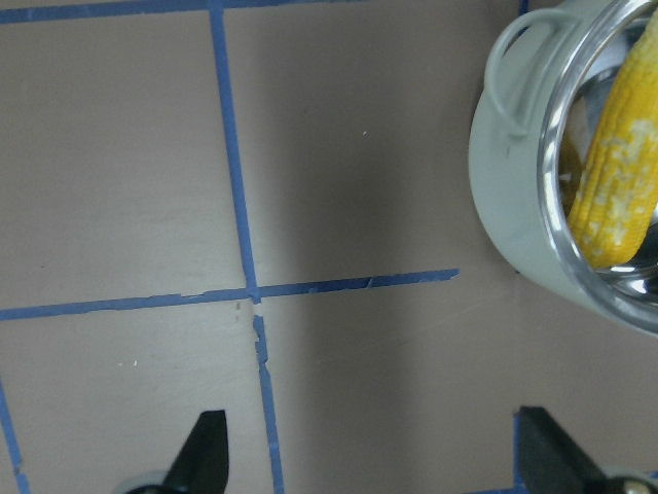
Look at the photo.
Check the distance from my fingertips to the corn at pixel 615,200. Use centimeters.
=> around 25.3 cm
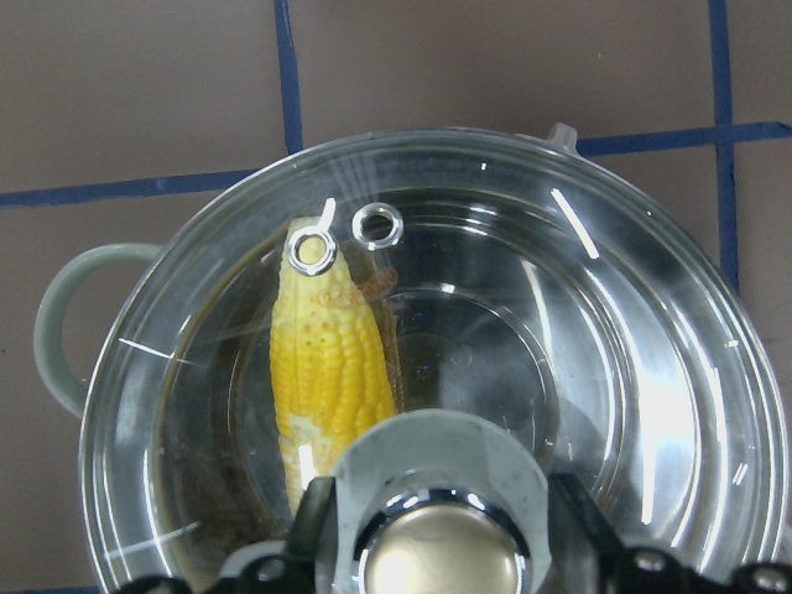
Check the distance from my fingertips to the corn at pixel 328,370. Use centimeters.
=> around 6.5 cm
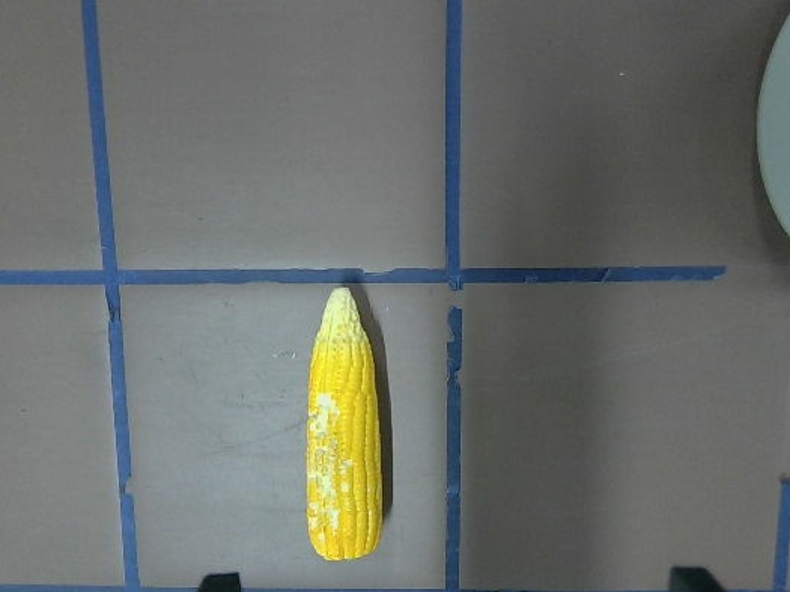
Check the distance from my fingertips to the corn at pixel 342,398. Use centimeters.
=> around 29.7 cm
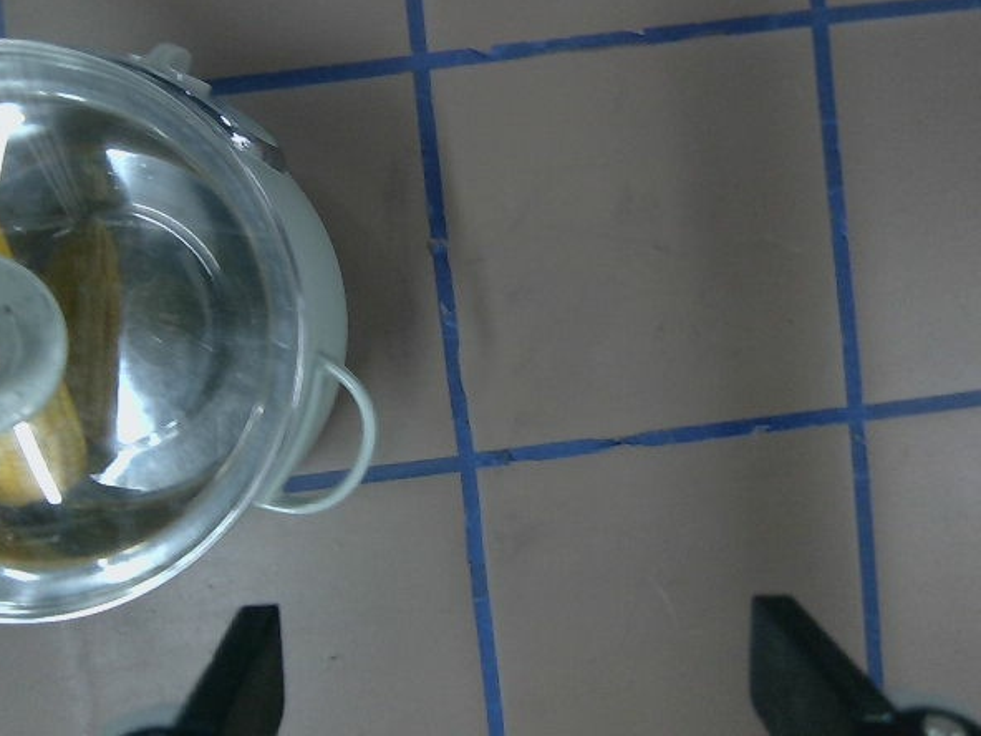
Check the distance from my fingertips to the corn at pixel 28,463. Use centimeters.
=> around 26.4 cm
